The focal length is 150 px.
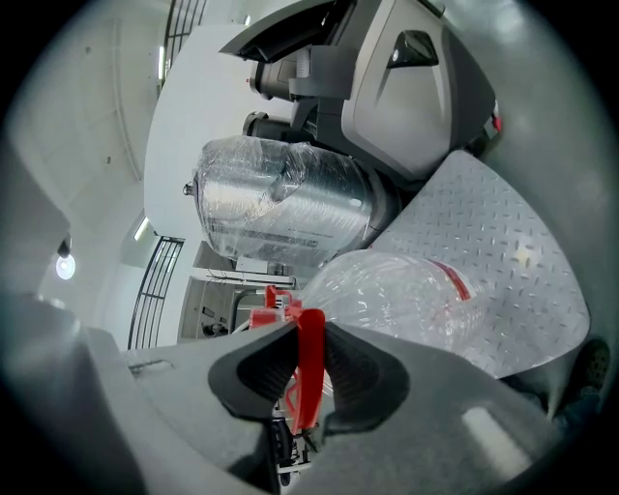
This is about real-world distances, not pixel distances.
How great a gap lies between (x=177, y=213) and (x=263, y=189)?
3105 mm

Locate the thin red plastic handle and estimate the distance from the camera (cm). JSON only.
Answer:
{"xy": [311, 333], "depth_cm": 9.6}

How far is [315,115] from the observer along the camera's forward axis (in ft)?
1.069

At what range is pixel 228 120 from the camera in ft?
4.137

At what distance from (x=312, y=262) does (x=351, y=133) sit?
794mm

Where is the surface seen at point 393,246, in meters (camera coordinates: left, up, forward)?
(-0.383, 0.008, 0.624)

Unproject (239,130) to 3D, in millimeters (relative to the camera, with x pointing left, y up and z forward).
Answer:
(859, 1432, 1391)

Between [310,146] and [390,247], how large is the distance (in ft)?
2.196

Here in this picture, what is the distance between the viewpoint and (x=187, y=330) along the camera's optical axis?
2.523m

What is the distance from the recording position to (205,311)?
3614 mm

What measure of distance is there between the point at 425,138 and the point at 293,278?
10.235 feet

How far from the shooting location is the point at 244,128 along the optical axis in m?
0.910

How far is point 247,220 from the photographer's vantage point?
2.185 ft

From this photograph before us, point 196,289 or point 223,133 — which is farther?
point 196,289

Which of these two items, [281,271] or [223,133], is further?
[281,271]

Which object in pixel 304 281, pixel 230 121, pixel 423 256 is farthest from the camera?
pixel 304 281

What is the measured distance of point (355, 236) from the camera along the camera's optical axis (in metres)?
0.795

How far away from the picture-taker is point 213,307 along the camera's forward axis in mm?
4282
